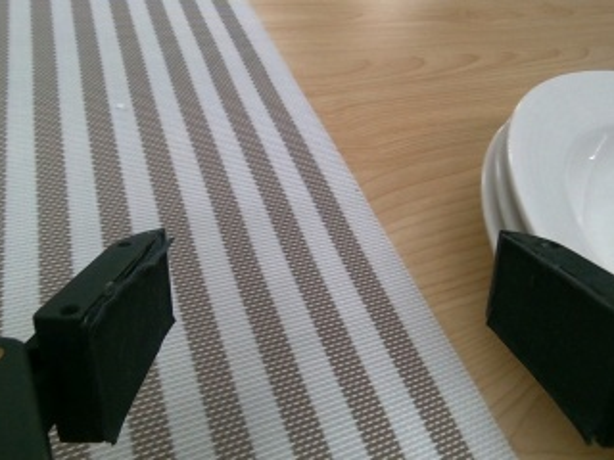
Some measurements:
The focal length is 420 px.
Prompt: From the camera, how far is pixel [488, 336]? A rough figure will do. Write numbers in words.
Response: Sixteen centimetres.

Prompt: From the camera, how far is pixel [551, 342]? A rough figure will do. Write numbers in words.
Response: Eight centimetres.

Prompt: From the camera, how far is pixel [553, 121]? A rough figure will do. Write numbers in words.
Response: Seventeen centimetres.

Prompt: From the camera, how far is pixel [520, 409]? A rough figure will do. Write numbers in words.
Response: Fifteen centimetres.

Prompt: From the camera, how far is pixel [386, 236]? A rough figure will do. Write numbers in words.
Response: Eighteen centimetres.

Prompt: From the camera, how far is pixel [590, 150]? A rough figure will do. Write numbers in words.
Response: Eighteen centimetres.

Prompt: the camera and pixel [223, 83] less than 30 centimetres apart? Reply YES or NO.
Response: YES.

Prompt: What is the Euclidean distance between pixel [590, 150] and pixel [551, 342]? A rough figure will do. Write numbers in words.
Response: Fourteen centimetres.

